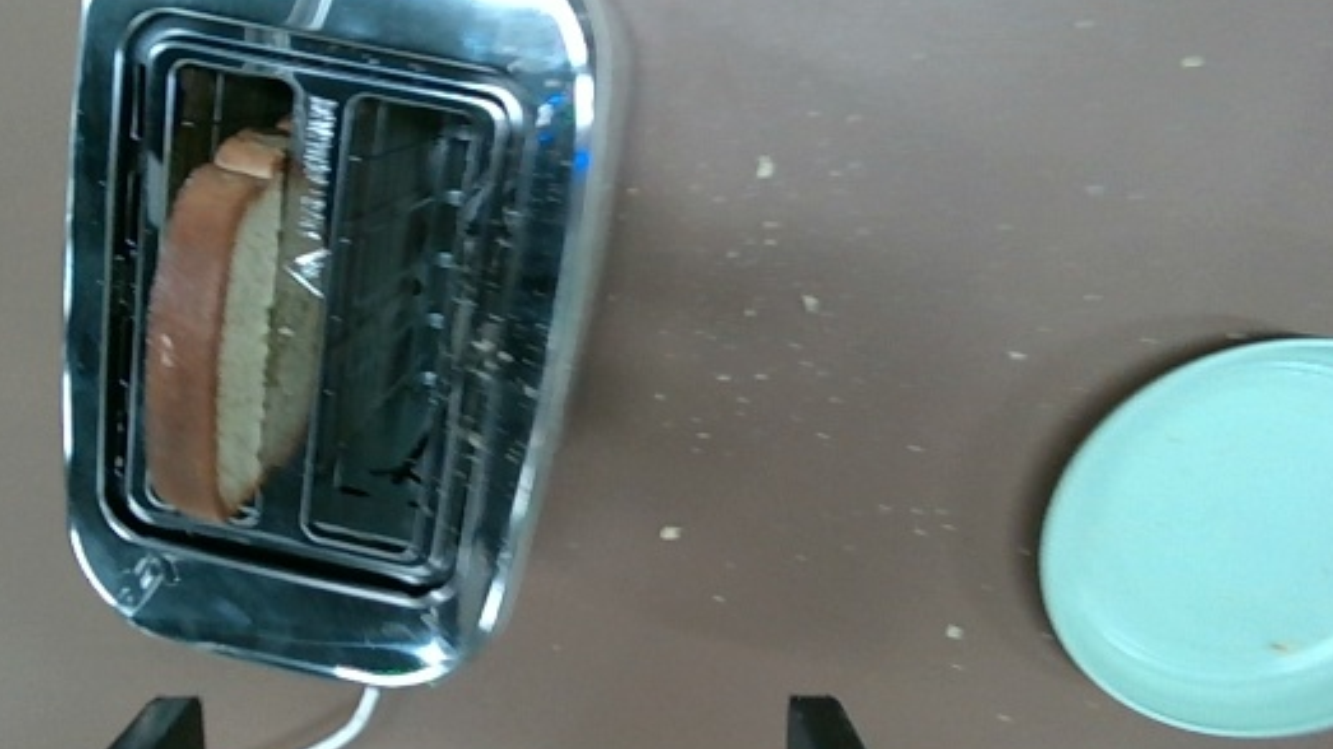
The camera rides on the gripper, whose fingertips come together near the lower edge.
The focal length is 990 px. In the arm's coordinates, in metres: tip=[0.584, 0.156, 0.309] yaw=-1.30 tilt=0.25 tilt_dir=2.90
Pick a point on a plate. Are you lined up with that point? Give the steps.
Plate: pixel (1206, 518)
Spot straight below the gripper: (619, 276)
Error right in the image ≈ 0.277 m
Error up in the image ≈ -0.112 m
Image right, in the arm's axes = (cos(yaw), sin(yaw)) = (cos(-1.30), sin(-1.30)) = (0.267, -0.964)
Image up, in the arm's axes = (-sin(yaw), cos(yaw)) = (0.964, 0.267)
Move = error right * image right + error up * image up = 0.277 * (0.267, -0.964) + (-0.112) * (0.964, 0.267) = (-0.034, -0.297) m
New position = tip + move = (0.584, 0.156) + (-0.034, -0.297) = (0.550, -0.141) m
Distance to move = sqrt((-0.034)^2 + (-0.297)^2) = 0.299 m
Lined up (within 0.02 m)? 0.299 >= 0.02, so no
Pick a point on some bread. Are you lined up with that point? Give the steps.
Bread: pixel (233, 327)
Spot straight below the gripper: (619, 276)
Error right in the image ≈ -0.086 m
Error up in the image ≈ 0.037 m (measured parallel to the ground, though from here the point appears below the landing spot)
Image right, in the arm's axes = (cos(yaw), sin(yaw)) = (cos(-1.30), sin(-1.30)) = (0.267, -0.964)
Image up, in the arm's axes = (-sin(yaw), cos(yaw)) = (0.964, 0.267)
Move = error right * image right + error up * image up = -0.086 * (0.267, -0.964) + 0.037 * (0.964, 0.267) = (0.013, 0.093) m
New position = tip + move = (0.584, 0.156) + (0.013, 0.093) = (0.597, 0.249) m
Distance to move = sqrt(0.013^2 + 0.093^2) = 0.094 m
Lined up (within 0.02 m)? 0.094 >= 0.02, so no
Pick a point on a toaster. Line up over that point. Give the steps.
Toaster: pixel (386, 16)
Spot straight below the gripper: (619, 276)
Error right in the image ≈ -0.050 m
Error up in the image ≈ 0.115 m
Image right, in the arm's axes = (cos(yaw), sin(yaw)) = (cos(-1.30), sin(-1.30)) = (0.267, -0.964)
Image up, in the arm's axes = (-sin(yaw), cos(yaw)) = (0.964, 0.267)
Move = error right * image right + error up * image up = -0.050 * (0.267, -0.964) + 0.115 * (0.964, 0.267) = (0.098, 0.079) m
New position = tip + move = (0.584, 0.156) + (0.098, 0.079) = (0.682, 0.235) m
Distance to move = sqrt(0.098^2 + 0.079^2) = 0.126 m
Already lined up (within 0.02 m)? 0.126 >= 0.02, so no
